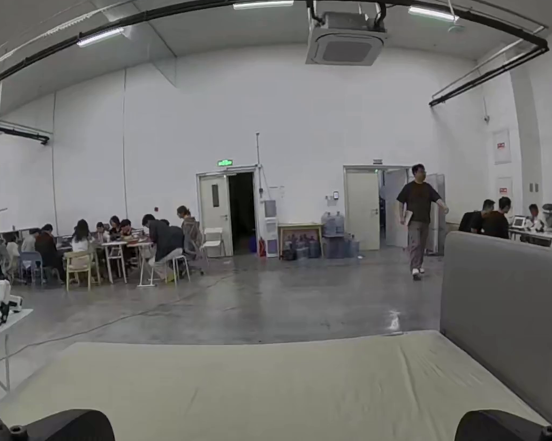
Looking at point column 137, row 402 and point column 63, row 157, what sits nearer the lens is point column 137, row 402.
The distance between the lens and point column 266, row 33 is 6.34m.
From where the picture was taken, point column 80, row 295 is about 4.15m away.
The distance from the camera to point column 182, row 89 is 6.97m.
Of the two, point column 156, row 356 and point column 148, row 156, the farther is point column 148, row 156.
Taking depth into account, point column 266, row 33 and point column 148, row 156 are 4.05m apart.
